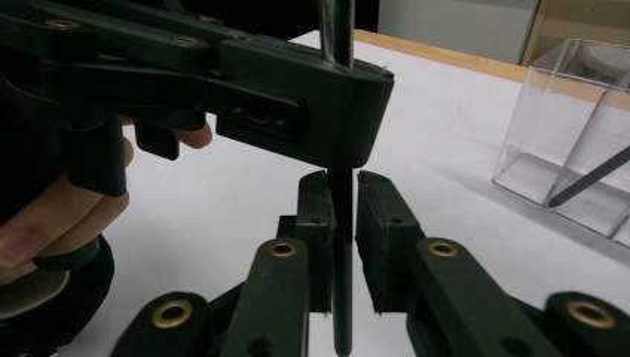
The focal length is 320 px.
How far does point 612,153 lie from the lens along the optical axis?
190mm

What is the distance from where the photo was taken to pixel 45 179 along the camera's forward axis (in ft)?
0.412

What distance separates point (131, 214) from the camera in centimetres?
28.4

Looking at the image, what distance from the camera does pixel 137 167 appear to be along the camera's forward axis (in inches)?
13.24

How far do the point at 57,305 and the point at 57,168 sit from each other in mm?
83

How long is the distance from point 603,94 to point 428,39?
5.058 ft

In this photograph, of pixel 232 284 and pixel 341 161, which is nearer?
pixel 341 161

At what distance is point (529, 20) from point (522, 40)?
0.252 ft

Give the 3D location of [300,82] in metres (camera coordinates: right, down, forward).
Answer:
(-0.003, -0.019, 0.065)

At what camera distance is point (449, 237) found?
232 mm

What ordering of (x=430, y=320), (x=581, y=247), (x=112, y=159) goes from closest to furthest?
(x=430, y=320)
(x=112, y=159)
(x=581, y=247)

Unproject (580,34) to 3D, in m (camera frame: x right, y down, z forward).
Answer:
(0.966, -0.520, 1.166)

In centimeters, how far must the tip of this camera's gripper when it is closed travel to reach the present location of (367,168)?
19.2

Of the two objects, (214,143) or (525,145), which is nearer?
(525,145)

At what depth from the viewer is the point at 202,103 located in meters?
0.082

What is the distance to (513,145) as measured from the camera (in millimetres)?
238

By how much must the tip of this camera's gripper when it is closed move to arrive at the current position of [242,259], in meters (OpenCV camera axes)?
(-0.061, 0.053, 0.124)

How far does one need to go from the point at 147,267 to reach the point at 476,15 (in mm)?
1552

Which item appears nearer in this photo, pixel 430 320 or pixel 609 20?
pixel 430 320

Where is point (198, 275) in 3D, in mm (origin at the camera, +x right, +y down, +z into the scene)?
(-83, 70, 230)

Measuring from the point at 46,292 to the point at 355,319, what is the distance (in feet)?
0.530

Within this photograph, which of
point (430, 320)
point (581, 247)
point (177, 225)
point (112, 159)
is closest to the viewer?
point (430, 320)

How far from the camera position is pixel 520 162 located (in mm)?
241

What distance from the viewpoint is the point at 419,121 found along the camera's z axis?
0.350 meters

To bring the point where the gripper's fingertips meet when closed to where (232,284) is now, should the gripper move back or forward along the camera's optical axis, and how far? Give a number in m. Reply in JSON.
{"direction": "forward", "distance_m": 0.109}

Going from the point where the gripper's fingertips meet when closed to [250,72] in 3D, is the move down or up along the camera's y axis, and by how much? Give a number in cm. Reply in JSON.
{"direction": "up", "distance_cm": 3.3}

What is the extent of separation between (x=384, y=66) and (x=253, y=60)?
424 mm
